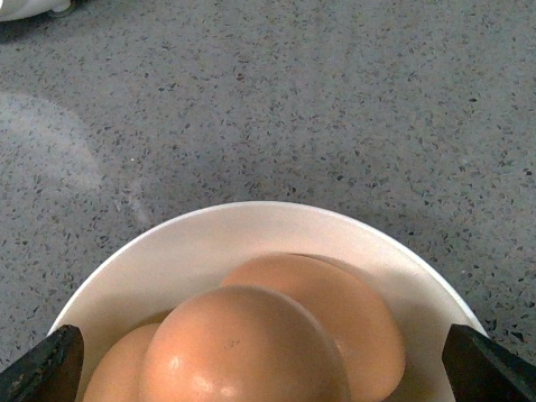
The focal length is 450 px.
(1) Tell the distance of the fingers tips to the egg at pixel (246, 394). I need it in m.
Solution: 0.027
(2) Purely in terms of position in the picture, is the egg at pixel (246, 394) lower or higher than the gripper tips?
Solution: lower
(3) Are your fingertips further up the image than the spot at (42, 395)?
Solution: yes
